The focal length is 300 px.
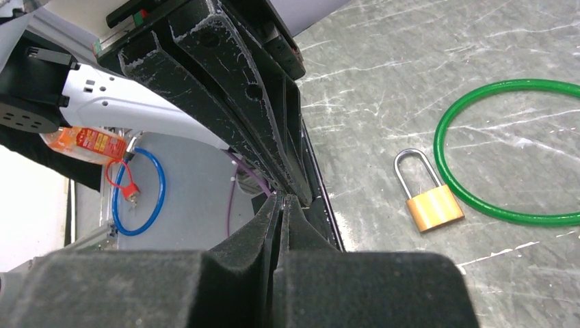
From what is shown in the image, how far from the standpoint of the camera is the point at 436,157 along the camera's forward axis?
1.314 ft

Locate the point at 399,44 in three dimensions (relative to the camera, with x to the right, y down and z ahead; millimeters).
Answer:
(174, -199, 496)

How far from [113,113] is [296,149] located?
0.880 ft

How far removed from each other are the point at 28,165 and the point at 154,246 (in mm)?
2412

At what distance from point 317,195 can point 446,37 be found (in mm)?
318

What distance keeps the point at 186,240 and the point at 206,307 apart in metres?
0.590

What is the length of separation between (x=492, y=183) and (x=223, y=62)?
0.372 m

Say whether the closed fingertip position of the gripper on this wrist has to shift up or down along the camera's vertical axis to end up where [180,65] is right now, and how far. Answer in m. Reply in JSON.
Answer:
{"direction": "up", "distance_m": 0.059}

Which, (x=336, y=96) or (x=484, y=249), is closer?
(x=484, y=249)

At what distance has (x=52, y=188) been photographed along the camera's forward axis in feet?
7.620

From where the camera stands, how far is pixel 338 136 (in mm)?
494

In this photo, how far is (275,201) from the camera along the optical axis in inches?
5.04

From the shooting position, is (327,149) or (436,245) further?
(327,149)

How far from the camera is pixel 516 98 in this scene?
1.262ft

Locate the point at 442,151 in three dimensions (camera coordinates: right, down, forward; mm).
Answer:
(201, -15, 402)

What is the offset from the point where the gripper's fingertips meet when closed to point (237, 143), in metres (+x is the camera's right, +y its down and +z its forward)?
(-0.025, -0.029, 0.009)

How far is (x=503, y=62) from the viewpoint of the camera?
407mm

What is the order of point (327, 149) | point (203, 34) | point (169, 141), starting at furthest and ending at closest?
point (169, 141)
point (327, 149)
point (203, 34)

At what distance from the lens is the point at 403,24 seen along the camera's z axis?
504 millimetres

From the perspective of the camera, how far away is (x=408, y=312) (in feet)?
0.096

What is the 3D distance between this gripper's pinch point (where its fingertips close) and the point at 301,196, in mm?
31

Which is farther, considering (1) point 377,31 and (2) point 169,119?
(1) point 377,31

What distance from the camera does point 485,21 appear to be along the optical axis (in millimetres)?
437

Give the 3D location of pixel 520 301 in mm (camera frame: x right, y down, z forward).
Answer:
(244, 151, 318)

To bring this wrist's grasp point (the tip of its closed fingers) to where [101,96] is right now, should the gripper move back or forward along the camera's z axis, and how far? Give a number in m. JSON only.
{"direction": "forward", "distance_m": 0.187}

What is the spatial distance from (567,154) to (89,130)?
2.890 ft

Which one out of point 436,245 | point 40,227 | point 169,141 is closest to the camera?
point 436,245
